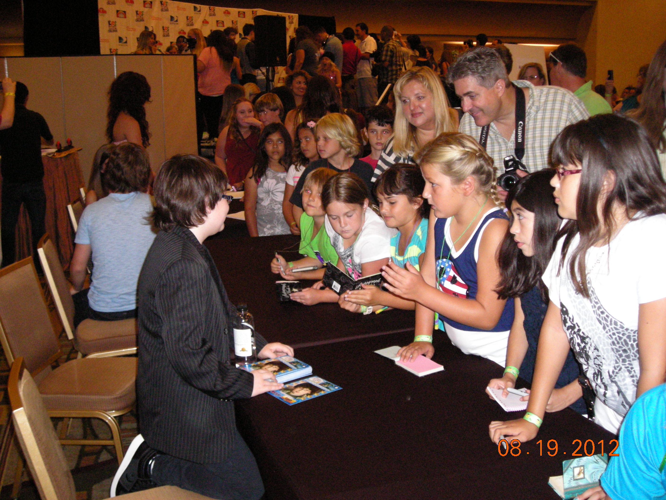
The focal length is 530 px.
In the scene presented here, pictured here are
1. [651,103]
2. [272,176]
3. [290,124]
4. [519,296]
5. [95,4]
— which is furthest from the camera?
[95,4]

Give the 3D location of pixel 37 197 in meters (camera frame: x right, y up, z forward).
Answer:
(-2.70, 0.48, 4.79)

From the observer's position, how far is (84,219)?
2887 mm

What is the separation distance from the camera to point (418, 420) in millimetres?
1409

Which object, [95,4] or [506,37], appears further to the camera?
[506,37]

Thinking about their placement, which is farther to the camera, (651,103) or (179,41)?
(179,41)

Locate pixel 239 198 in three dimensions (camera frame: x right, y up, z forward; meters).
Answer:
(-0.87, 0.48, 4.91)

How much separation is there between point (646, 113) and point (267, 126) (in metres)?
2.74

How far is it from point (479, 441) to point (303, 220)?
2.14 m

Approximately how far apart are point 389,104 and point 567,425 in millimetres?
4271

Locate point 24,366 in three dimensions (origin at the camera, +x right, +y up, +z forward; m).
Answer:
(-0.82, -0.31, 1.40)

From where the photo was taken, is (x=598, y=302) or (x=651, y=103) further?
(x=651, y=103)

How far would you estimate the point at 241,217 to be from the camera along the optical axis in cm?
443

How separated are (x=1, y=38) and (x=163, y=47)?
12.7 feet

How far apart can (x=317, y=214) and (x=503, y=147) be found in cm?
109

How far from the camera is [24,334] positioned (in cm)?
221

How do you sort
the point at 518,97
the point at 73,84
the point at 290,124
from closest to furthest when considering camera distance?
the point at 518,97 < the point at 290,124 < the point at 73,84

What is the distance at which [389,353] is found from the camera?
183 centimetres

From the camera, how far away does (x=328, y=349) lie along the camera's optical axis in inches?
74.7

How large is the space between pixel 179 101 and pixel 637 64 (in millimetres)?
12722

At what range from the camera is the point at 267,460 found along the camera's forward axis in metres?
1.33

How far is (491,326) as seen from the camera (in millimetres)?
1813

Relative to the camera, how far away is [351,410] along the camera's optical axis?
57.8 inches
